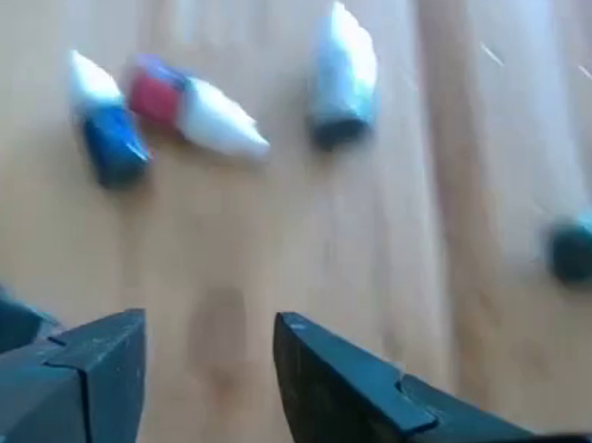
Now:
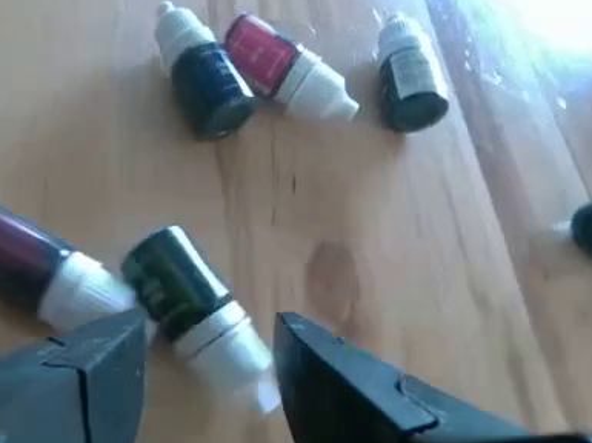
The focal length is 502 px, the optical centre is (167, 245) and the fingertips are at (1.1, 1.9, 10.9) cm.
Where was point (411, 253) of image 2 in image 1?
[317, 290]
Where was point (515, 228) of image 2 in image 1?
[463, 250]
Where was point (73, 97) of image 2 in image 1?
[6, 163]
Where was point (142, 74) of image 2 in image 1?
[68, 128]
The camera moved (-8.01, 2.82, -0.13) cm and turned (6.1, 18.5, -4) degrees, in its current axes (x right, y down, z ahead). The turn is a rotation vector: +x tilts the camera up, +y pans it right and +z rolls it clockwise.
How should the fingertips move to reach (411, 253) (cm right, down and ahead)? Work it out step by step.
Match in image 1: (317, 290)
Lens distortion: small
Corrected for the turn = (317, 290) rotated by (-6.1, -18.5, 4) degrees = (146, 347)
Disparity in x = 146 − 411 = -265 px
Pixels from centre = 146 − 167 = -21 px
Depth = (focal length × move right − pixels from centre × move ahead) / disparity = (502 × (-8.01) − (-21) × (-0.13)) / (-265) = (-4021.02 − 2.73) / (-265) = -4023.75 / (-265) = 15.2 cm
Right of the camera = (x − centre x) × depth / focal length = (411 − 167) × 15.2 / 502 = 7.4 cm
Down from the camera = (y − centre y) × depth / focal length = (253 − 245) × 15.2 / 502 = 0.2 cm
Offset = (right, down, depth) − fingertips = (7.4, 0.2, 15.2) − (1.1, 1.9, 10.9) = (6.3, -1.7, 4.3) cm
If I closed now, would that point be between the fingertips? no
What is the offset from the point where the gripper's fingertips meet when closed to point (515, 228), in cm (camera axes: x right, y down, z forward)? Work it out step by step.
Match in image 1: (463, 250)
Lens distortion: small
Corrected for the turn = (463, 250) rotated by (-6.1, -18.5, 4) degrees = (273, 313)
Disparity in x = 273 − 515 = -242 px
Pixels from centre = 273 − 167 = 106 px
Depth = (focal length × move right − pixels from centre × move ahead) / disparity = (502 × (-8.01) − 106 × (-0.13)) / (-242) = (-4021.02 − (-13.78)) / (-242) = -4007.24 / (-242) = 16.6 cm
Right of the camera ≈ 11.7 cm
Down from the camera ≈ -0.6 cm
Offset = (right, down, depth) − fingertips = (11.7, -0.6, 16.6) − (1.1, 1.9, 10.9) = (10.6, -2.5, 5.7) cm
If I closed now, would that point be between the fingertips? no
